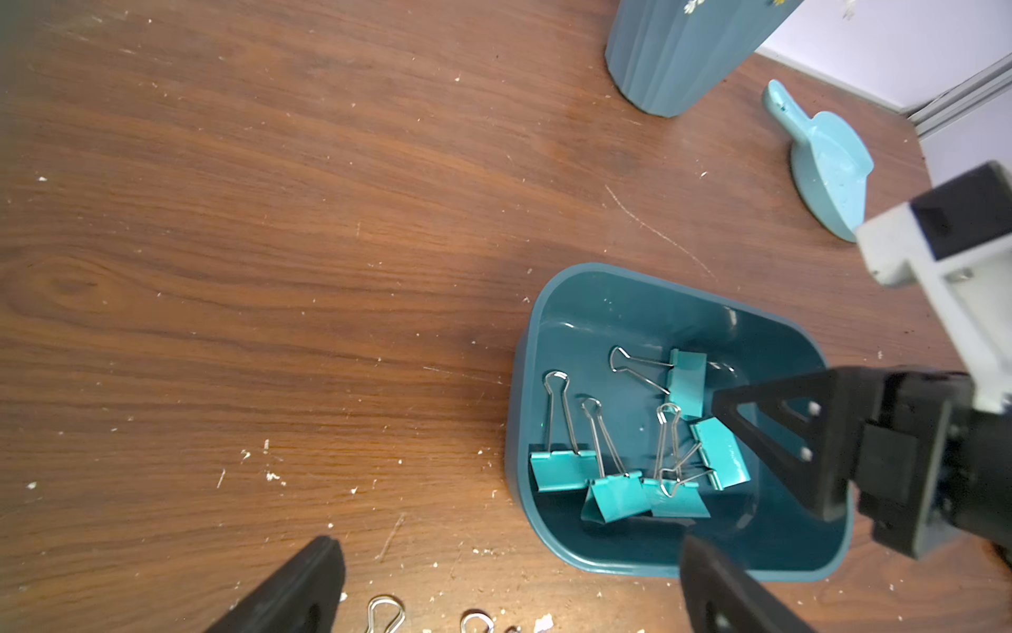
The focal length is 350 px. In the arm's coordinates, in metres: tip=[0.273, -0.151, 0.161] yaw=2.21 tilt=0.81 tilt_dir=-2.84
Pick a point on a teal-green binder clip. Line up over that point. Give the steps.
Teal-green binder clip: pixel (680, 504)
Spot straight below the gripper: (431, 487)
Offset right in the image ≈ 0.179 m
Offset up in the image ≈ -0.014 m
Image right, in the arm's axes = (cos(yaw), sin(yaw)) = (cos(2.21), sin(2.21)) = (-0.597, 0.803)
Image up, in the arm's axes = (-sin(yaw), cos(yaw)) = (-0.803, -0.597)
Move = offset right × image right + offset up × image up = 0.179 × (-0.597, 0.803) + (-0.014) × (-0.803, -0.597) = (-0.096, 0.152) m
New position = tip + move = (0.273, -0.151) + (-0.096, 0.152) = (0.177, 0.001) m
Length of the move = √((-0.096)² + 0.152²) = 0.180 m
Already lined up (within 0.02 m)? 0.180 ≥ 0.02, so no
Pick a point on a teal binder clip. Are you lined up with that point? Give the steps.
Teal binder clip: pixel (564, 469)
Spot straight below the gripper: (431, 487)
Offset right in the image ≈ 0.088 m
Offset up in the image ≈ 0.009 m
Image right, in the arm's axes = (cos(yaw), sin(yaw)) = (cos(2.21), sin(2.21)) = (-0.597, 0.803)
Image up, in the arm's axes = (-sin(yaw), cos(yaw)) = (-0.803, -0.597)
Move = offset right × image right + offset up × image up = 0.088 × (-0.597, 0.803) + 0.009 × (-0.803, -0.597) = (-0.060, 0.065) m
New position = tip + move = (0.273, -0.151) + (-0.060, 0.065) = (0.213, -0.086) m
Length of the move = √((-0.060)² + 0.065²) = 0.088 m
Lined up (within 0.02 m)? 0.088 ≥ 0.02, so no
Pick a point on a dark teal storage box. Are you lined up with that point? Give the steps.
Dark teal storage box: pixel (602, 306)
Spot straight below the gripper: (431, 487)
Offset right in the image ≈ 0.116 m
Offset up in the image ≈ 0.117 m
Image right, in the arm's axes = (cos(yaw), sin(yaw)) = (cos(2.21), sin(2.21)) = (-0.597, 0.803)
Image up, in the arm's axes = (-sin(yaw), cos(yaw)) = (-0.803, -0.597)
Move = offset right × image right + offset up × image up = 0.116 × (-0.597, 0.803) + 0.117 × (-0.803, -0.597) = (-0.163, 0.023) m
New position = tip + move = (0.273, -0.151) + (-0.163, 0.023) = (0.110, -0.128) m
Length of the move = √((-0.163)² + 0.023²) = 0.165 m
Lined up (within 0.02 m)? 0.165 ≥ 0.02, so no
